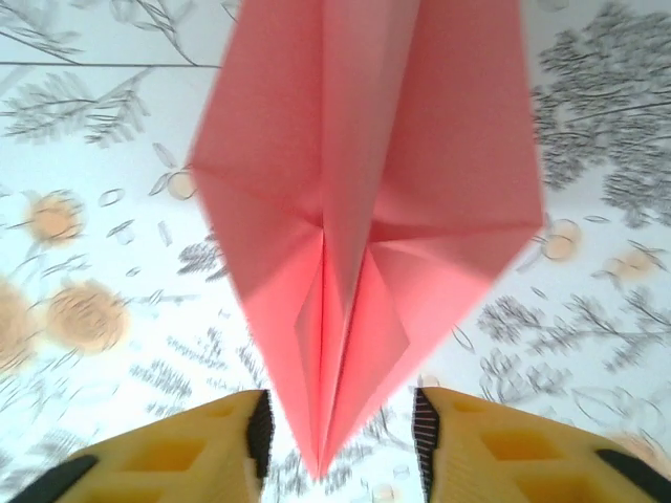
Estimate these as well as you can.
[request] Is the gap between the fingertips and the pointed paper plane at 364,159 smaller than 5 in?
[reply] yes
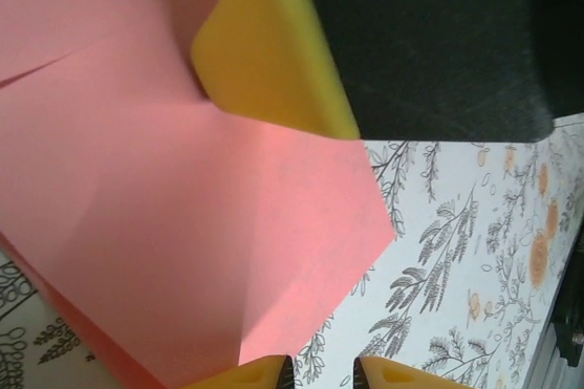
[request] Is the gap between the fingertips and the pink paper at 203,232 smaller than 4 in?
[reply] yes
